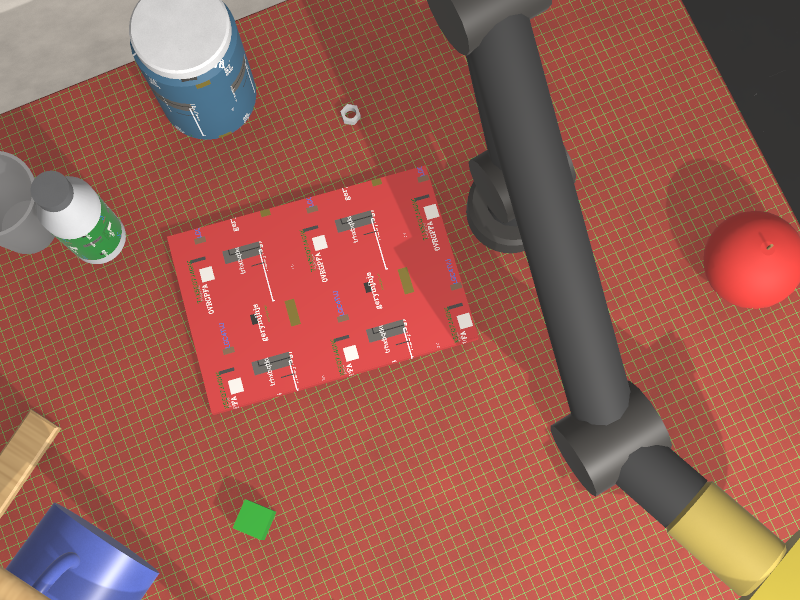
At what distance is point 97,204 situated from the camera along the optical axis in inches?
36.72

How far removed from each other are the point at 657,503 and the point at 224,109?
492 mm

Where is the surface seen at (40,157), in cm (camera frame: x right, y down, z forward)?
(-33.0, -13.1, 104.3)

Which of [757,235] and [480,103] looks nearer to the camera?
[480,103]

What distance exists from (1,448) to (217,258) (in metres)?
0.249

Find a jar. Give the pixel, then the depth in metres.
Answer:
(194, 64), 0.902 metres

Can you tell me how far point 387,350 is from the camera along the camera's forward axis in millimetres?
993

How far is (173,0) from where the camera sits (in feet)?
2.997

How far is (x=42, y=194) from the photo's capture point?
0.886m

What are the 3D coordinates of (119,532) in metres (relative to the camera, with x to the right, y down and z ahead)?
(-0.240, 0.199, 0.972)

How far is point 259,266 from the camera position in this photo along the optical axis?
1.010m

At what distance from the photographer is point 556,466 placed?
982 mm

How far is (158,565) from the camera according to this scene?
96.6 cm

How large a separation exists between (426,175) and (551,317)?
0.914ft

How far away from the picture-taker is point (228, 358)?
992 millimetres

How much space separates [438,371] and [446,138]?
0.709 ft

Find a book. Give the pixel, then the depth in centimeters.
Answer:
(320, 289), 100.5 centimeters

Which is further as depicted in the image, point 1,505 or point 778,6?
point 778,6

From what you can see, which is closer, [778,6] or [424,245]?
[424,245]
